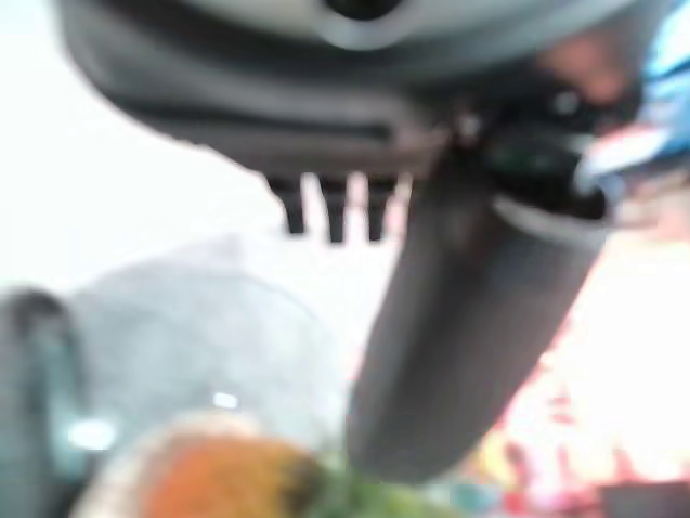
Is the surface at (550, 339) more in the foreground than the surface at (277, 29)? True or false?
False.
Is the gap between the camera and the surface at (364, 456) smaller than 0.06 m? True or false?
False.
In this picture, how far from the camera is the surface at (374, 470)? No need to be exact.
0.11 m.
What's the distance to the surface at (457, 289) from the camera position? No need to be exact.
0.06 m.
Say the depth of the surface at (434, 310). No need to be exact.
0.07 m.
